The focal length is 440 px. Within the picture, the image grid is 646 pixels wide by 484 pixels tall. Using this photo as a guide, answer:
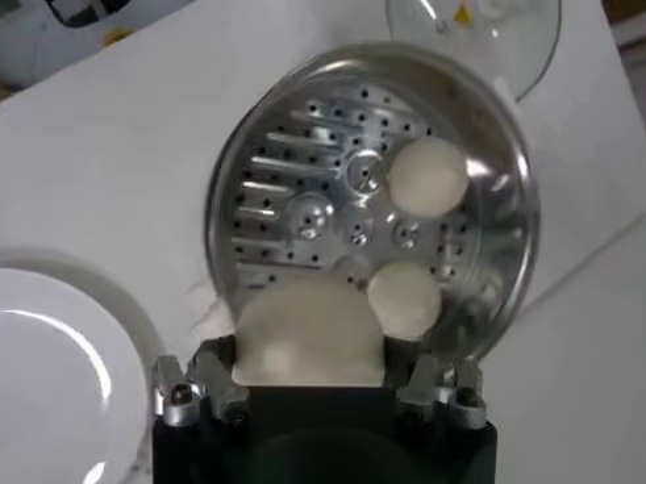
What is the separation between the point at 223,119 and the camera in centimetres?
52.4

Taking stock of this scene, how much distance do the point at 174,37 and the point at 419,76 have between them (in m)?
0.295

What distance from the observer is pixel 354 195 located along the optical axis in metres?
0.421

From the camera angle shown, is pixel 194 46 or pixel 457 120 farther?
pixel 194 46

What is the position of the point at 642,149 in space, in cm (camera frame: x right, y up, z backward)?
(52.5, 15.3, -75.9)

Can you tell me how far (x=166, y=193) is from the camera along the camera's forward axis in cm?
50.5

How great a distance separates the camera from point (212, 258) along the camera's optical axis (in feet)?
1.058

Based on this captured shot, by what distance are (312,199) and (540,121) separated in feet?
1.498

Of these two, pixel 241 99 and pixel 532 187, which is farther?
pixel 241 99

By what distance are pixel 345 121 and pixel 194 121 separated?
8.03 inches

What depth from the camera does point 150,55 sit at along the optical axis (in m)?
0.490

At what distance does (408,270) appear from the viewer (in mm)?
413

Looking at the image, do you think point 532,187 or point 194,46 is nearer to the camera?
point 532,187

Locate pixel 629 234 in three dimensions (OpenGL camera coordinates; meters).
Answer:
(0.493, 0.011, -0.741)

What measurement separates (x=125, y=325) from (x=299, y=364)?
1.165ft

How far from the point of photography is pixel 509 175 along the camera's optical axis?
1.361 feet

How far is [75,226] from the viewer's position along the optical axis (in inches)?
18.58

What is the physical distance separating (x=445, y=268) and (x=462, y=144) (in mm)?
126

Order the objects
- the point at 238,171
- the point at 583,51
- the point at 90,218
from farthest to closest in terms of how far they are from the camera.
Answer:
1. the point at 583,51
2. the point at 90,218
3. the point at 238,171

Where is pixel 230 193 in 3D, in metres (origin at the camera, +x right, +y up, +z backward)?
(-0.082, 0.043, -0.383)

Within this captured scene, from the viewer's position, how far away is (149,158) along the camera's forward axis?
0.496 m

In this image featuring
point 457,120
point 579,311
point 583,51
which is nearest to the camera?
point 457,120

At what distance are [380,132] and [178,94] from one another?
249 mm
